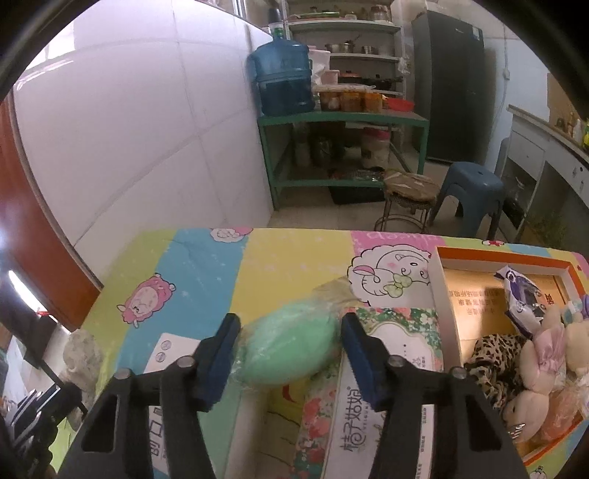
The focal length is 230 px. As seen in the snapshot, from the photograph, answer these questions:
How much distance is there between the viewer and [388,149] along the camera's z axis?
1403 mm

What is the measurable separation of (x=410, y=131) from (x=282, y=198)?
5.267 ft

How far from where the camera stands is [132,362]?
17.3 centimetres

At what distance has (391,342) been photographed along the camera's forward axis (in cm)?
11.2

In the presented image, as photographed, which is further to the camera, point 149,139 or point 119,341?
point 149,139

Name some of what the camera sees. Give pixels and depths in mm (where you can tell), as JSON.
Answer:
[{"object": "mint box", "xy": [172, 353], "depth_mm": 113}, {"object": "purple packet", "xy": [522, 295]}, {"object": "open orange-rimmed box", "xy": [447, 295], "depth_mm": 151}, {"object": "floral box", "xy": [397, 343], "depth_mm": 111}, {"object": "leopard-print cloth", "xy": [493, 353]}]

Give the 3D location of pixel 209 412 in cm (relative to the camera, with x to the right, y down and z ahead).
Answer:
(-4.1, 7.8, 8.8)

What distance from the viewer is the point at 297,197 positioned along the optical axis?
4.454ft

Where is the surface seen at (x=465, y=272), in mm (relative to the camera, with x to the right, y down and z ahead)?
(193, 17, 196)

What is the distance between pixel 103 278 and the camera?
0.276m

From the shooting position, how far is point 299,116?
87.5 centimetres

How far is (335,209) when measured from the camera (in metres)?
1.229

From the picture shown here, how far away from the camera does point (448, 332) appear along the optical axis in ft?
0.459

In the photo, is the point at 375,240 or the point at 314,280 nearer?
the point at 314,280

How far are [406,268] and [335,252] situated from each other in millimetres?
81

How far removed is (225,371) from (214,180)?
0.642 m

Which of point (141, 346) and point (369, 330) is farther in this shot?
point (141, 346)

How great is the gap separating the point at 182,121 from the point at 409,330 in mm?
593
